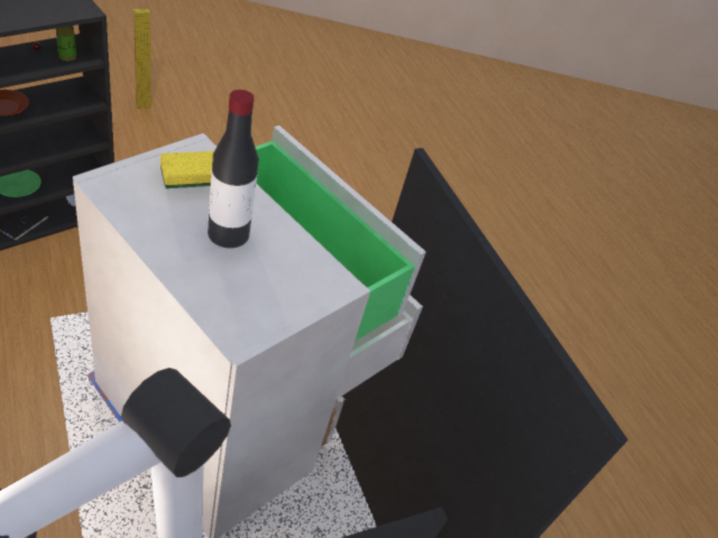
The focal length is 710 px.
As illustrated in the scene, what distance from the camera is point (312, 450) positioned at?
127.5 cm

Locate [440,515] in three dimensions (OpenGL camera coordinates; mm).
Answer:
(122, -369, -1075)

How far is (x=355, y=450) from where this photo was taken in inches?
84.13

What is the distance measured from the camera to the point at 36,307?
260.8 cm

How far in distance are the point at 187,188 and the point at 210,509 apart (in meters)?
0.524

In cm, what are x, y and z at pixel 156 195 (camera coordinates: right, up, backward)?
(-30.0, 10.9, -104.2)

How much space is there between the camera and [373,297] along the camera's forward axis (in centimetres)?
107.9

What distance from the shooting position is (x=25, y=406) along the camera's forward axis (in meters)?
2.327

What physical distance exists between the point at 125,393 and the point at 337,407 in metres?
0.385

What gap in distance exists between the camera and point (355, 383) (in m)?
1.278

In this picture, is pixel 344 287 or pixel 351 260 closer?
pixel 344 287

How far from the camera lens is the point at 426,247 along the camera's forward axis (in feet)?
5.117

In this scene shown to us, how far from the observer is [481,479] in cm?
149.3

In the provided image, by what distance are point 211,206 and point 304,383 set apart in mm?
295

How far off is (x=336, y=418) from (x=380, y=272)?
0.322 m

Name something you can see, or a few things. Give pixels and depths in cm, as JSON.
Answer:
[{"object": "bottle", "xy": [233, 176], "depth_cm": 90.5}, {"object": "sponge", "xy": [186, 169], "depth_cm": 105.7}]

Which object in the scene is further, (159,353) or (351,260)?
(351,260)

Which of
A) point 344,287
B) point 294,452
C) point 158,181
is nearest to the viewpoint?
point 344,287
